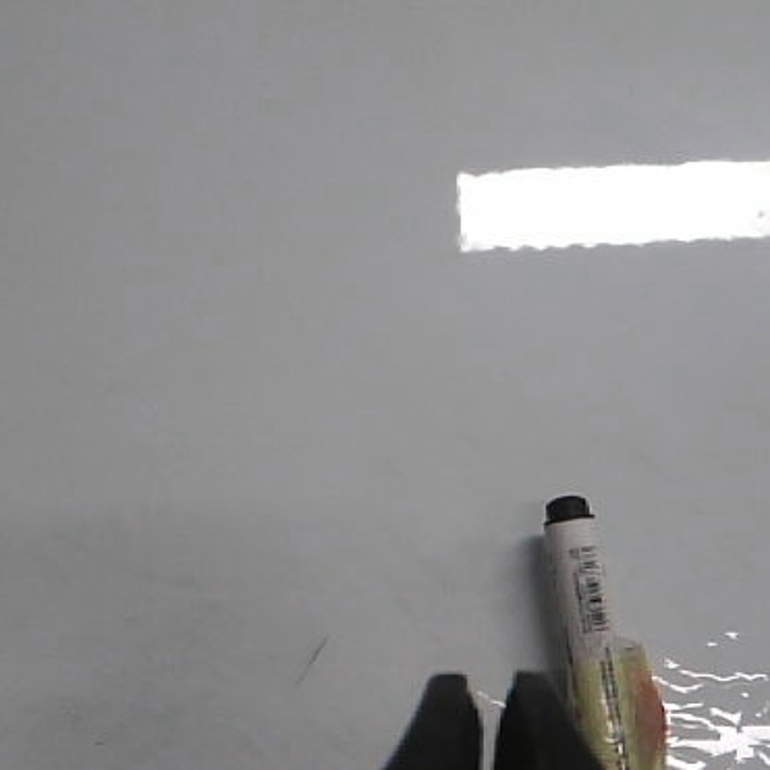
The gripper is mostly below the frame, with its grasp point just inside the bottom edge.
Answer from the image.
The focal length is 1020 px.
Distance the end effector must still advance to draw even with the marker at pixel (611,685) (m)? 0.160 meters in the pointing direction.
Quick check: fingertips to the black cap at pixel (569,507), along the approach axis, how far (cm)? 18.7 centimeters or so.
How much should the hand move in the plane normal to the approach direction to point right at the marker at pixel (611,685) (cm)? Aligning the claw with the marker at pixel (611,685) in gripper coordinates takes 3.8 centimeters right and 9.6 centimeters down.
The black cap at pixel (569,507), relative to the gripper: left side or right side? Pretty sure it's right.
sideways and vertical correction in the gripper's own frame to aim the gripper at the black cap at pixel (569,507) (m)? Move the gripper 0.027 meters right and 0.051 meters down.
